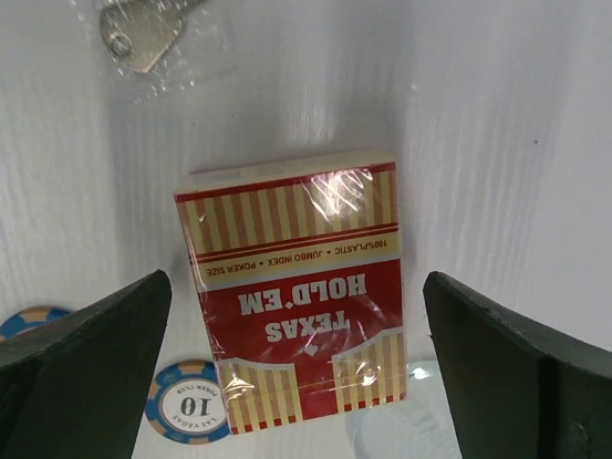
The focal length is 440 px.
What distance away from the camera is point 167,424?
0.584ft

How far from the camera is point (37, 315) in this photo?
0.156 m

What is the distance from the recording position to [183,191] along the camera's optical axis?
0.122m

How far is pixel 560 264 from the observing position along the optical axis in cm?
17.1

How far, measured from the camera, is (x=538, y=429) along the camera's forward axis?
8.0 cm

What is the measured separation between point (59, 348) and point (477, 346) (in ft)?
0.306

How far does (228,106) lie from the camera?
13.8 centimetres

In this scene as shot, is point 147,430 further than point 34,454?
Yes

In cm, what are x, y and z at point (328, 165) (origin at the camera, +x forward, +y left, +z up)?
(13.1, -0.7, 1.9)

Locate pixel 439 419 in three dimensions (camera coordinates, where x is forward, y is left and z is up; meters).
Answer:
(0.192, -0.059, -0.085)

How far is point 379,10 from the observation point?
0.132 meters

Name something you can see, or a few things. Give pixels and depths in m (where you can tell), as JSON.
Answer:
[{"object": "plastic bag", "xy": [148, 30], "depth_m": 0.128}, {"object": "red card deck", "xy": [298, 291], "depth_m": 0.133}, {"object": "clear disc", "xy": [410, 436]}]

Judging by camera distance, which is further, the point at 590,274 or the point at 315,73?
the point at 590,274

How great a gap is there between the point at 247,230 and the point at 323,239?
0.89 inches

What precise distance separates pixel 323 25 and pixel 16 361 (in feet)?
0.384

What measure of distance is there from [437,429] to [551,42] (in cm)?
16.2

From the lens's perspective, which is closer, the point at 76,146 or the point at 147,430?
the point at 76,146

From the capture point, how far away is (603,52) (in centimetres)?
14.3
